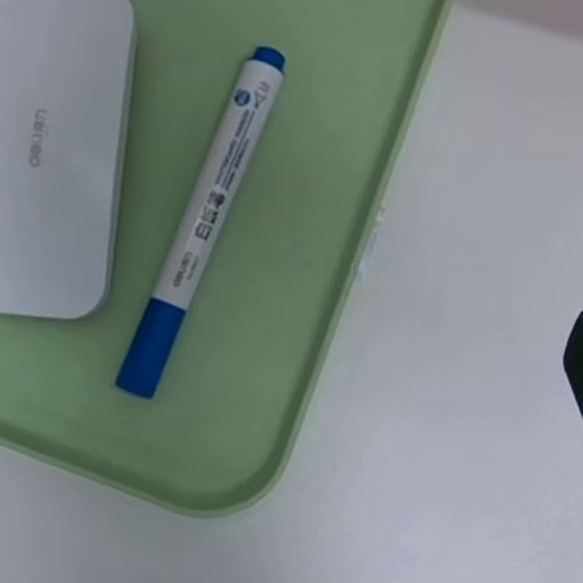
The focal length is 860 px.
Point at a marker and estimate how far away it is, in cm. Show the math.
Pixel: (267, 66)
Opposite edges: (133, 392), (273, 48)
Span in pixels = sqrt((273 - 133)**2 + (392 - 48)**2) = 371 px
Real span ~ 14.5 cm
Depth = focal length * real span / span in pixels = 860 * 14.5 / 371 = 33.6 cm
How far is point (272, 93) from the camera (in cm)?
33.2
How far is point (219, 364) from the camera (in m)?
0.344
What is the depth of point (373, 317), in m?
0.337
